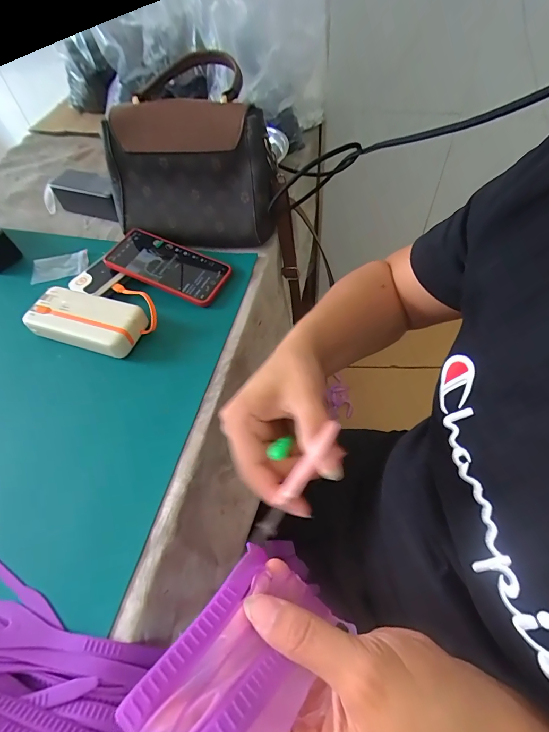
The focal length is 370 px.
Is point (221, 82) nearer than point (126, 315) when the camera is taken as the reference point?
No

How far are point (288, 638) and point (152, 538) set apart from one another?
20.1 centimetres

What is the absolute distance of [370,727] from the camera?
0.494 feet

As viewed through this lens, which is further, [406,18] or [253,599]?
[406,18]

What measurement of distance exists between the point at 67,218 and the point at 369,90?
2.361 feet

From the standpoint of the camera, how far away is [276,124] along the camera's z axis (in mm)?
631

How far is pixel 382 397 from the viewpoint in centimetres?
98.9

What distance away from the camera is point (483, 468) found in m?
0.239

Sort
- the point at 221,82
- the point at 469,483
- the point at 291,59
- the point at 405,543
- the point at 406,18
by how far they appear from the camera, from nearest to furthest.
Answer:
the point at 469,483 < the point at 405,543 < the point at 291,59 < the point at 221,82 < the point at 406,18

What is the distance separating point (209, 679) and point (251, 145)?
0.524 m

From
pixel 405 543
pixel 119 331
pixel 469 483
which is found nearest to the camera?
pixel 469 483

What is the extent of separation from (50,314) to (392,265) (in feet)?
1.391

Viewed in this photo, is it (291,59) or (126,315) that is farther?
(291,59)

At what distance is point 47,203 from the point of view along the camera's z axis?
2.064 ft

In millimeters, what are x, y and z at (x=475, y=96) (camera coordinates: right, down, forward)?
(398, -533, 723)

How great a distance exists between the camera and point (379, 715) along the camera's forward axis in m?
0.152

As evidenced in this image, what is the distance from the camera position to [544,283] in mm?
230

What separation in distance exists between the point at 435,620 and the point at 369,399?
72.8 centimetres

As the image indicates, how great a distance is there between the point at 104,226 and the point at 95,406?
0.311 metres

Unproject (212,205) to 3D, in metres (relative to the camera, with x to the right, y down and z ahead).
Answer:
(-0.084, -0.216, 0.494)

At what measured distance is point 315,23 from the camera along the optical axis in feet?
2.082

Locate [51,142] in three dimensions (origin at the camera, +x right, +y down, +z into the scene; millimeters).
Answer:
(-438, -440, 718)

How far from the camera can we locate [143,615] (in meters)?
0.306
